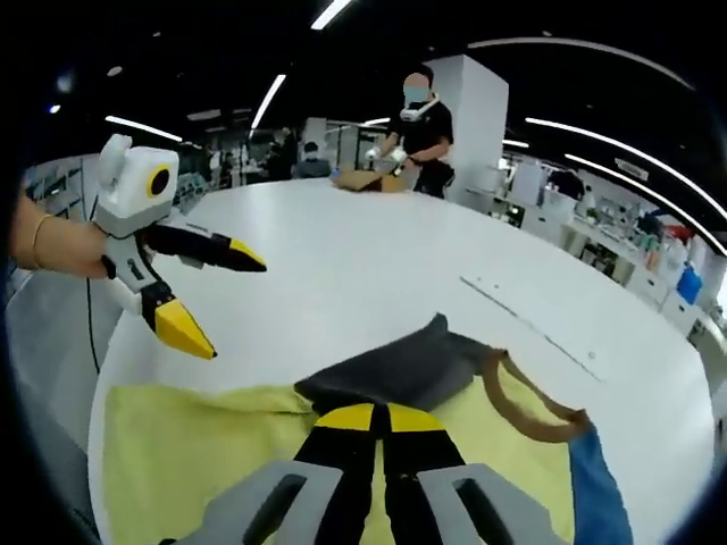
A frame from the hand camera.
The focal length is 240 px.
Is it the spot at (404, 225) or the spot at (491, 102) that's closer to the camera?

the spot at (404, 225)

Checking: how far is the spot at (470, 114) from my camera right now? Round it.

2.0 m

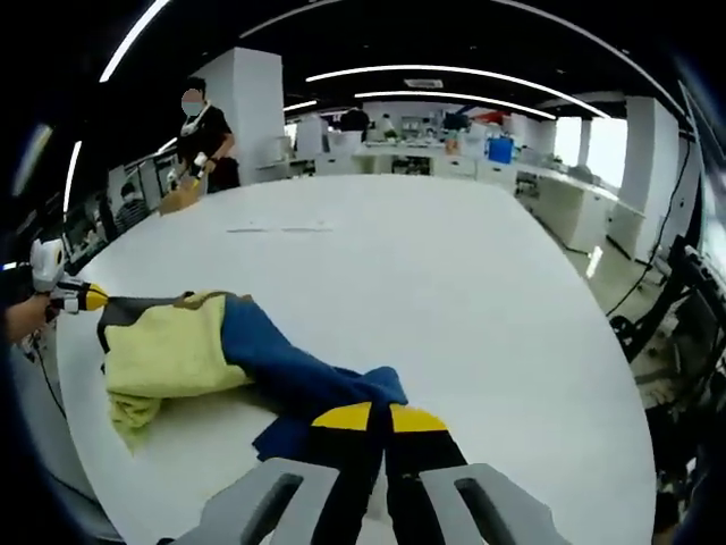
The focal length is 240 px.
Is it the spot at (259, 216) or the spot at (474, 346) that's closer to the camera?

the spot at (474, 346)

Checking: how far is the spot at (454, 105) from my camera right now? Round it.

4.7 m

